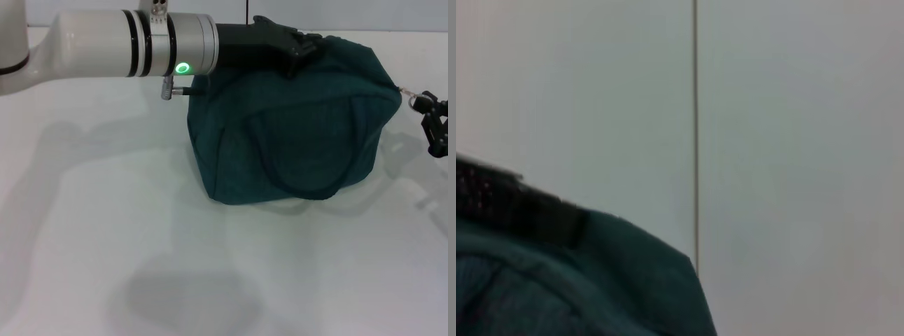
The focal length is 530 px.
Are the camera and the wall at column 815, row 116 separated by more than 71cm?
No
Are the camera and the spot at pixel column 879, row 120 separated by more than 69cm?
No
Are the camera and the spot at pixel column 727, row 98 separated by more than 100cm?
No
